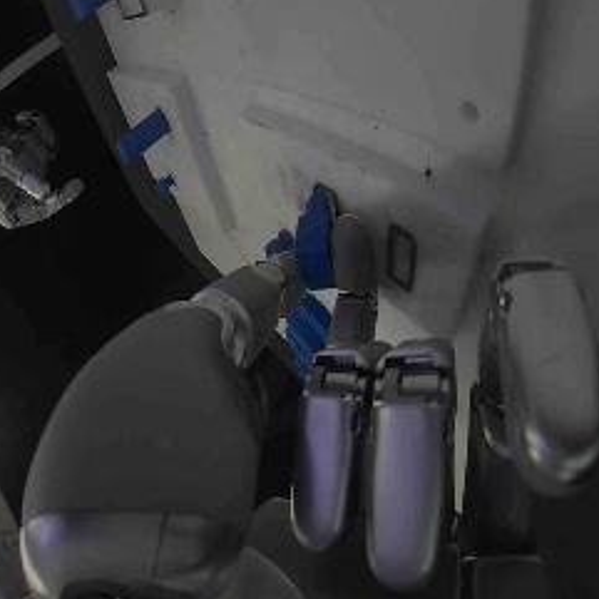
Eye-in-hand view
Seen from the camera, which is farther off, the spot at pixel (289, 28) or the spot at pixel (227, 85)?
A. the spot at pixel (289, 28)
B. the spot at pixel (227, 85)

B

For my depth test, please say which of the spot at pixel (162, 165) and the spot at pixel (341, 28) is the farther object.
A. the spot at pixel (341, 28)
B. the spot at pixel (162, 165)

B

Looking at this photo, what's the depth of the spot at pixel (336, 217)?
A. 5 in
B. 3 in
C. 8 in

A

Range to the spot at pixel (197, 8)?
A. 5 in
B. 11 in

A

Q: distance between the spot at pixel (162, 165) and the spot at pixel (336, 217)?
A. 16 in
B. 9 in

B

How far is the spot at pixel (197, 38) from where the picture was taken?
A. 6 in
B. 10 in

A

